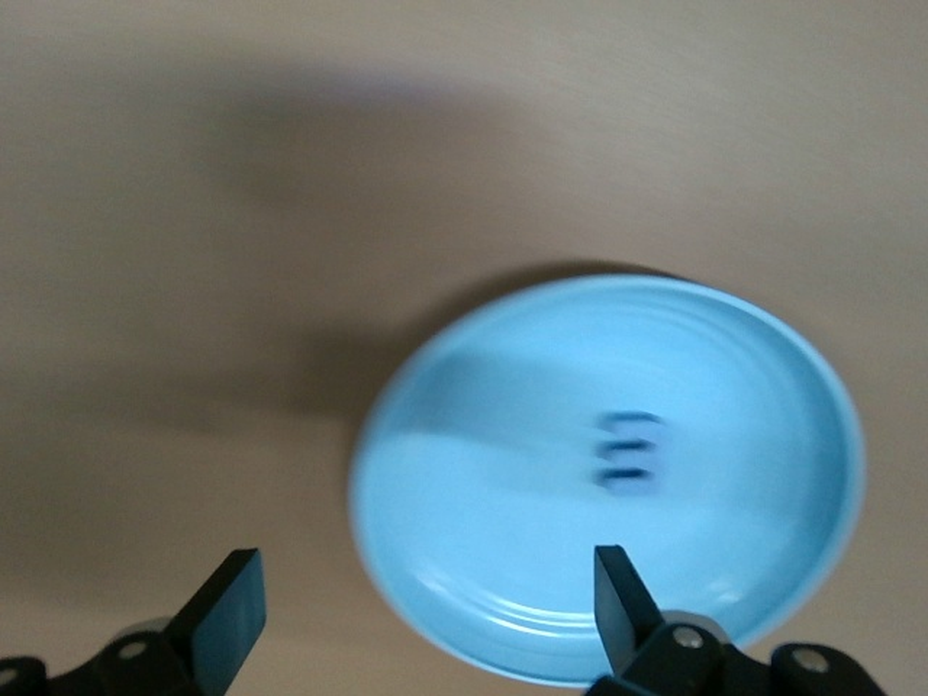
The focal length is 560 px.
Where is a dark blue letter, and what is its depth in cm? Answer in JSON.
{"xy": [628, 447], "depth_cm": 23.2}
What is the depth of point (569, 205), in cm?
20.0
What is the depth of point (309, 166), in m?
0.196
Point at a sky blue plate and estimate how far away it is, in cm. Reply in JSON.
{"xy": [479, 464], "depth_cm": 23.5}
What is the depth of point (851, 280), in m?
0.210
